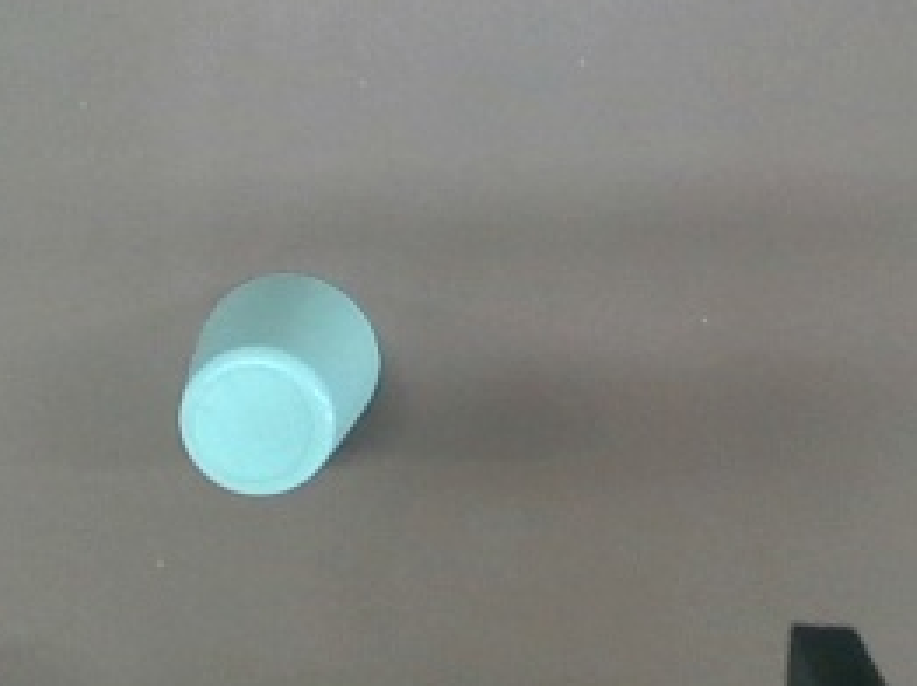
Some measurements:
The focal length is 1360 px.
If a printed copy of the photo were rotated by 180 degrees twice, where would the blue cup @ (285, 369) be, right or left?
Answer: left
Which way should the blue cup slide to get closer to the centre of the photo, left or right?
Answer: right
